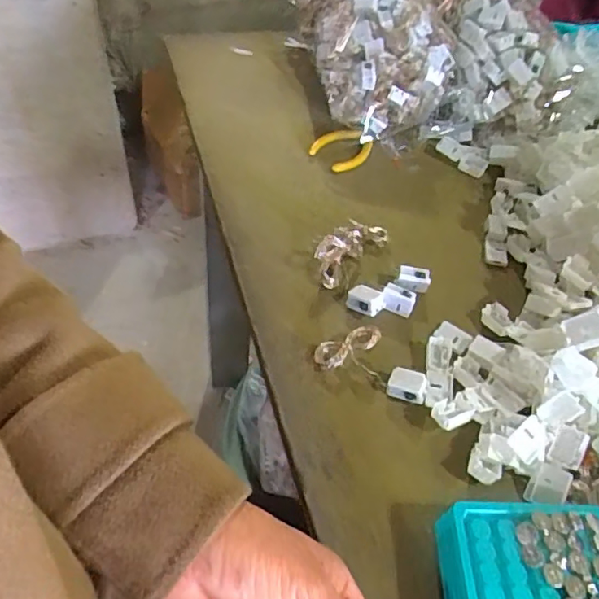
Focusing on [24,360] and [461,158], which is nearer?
[24,360]

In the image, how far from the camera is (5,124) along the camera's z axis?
1.030 metres

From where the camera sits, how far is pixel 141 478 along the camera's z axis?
0.244 m

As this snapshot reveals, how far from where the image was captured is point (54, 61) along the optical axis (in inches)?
38.27

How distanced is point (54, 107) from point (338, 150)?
0.715 meters

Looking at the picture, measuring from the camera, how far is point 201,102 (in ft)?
1.905

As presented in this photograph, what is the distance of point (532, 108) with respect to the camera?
1.818 feet

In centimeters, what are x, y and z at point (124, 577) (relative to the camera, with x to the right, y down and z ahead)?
(-7.7, 12.1, 23.7)

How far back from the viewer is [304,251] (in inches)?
18.19

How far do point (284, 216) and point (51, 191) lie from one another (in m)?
0.929

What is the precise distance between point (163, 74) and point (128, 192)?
10.97 inches

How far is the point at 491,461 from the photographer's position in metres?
0.351

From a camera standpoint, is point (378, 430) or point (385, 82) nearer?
point (378, 430)

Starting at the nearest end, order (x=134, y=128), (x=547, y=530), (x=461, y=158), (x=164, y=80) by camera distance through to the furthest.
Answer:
(x=547, y=530)
(x=461, y=158)
(x=164, y=80)
(x=134, y=128)

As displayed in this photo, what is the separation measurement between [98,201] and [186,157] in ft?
0.790

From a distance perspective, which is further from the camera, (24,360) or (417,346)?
(417,346)

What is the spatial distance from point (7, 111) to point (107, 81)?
18.9 cm

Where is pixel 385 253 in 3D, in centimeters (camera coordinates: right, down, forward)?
(7.4, -4.0, 46.8)

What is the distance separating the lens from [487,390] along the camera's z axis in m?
0.385

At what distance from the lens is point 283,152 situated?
1.778ft

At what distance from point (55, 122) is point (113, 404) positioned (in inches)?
37.38

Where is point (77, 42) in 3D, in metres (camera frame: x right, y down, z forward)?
(-0.394, -0.456, 0.964)

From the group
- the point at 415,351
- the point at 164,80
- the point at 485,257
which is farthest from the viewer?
the point at 164,80
